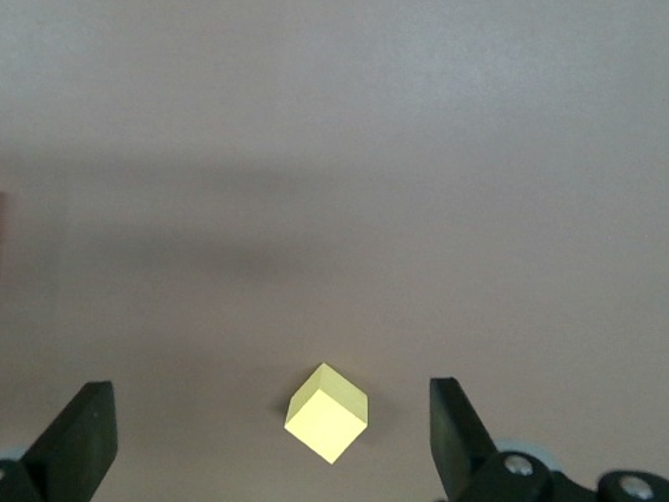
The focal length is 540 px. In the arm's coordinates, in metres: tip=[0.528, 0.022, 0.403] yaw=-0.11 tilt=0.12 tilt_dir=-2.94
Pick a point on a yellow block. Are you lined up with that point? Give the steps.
Yellow block: at (328, 408)
Spot straight below the gripper: (337, 191)
Offset right in the picture ≈ -0.008 m
Offset up in the picture ≈ -0.215 m
Picture right, in the arm's axes = (cos(yaw), sin(yaw)) = (cos(-0.11), sin(-0.11)) = (0.994, -0.110)
Picture up, in the arm's axes = (-sin(yaw), cos(yaw)) = (0.110, 0.994)
Move = offset right × picture right + offset up × picture up = -0.008 × (0.994, -0.110) + (-0.215) × (0.110, 0.994) = (-0.032, -0.213) m
New position = tip + move = (0.528, 0.022) + (-0.032, -0.213) = (0.496, -0.191) m
Distance to move = √((-0.032)² + (-0.213)²) = 0.215 m
Lined up (within 0.02 m)? 0.215 ≥ 0.02, so no
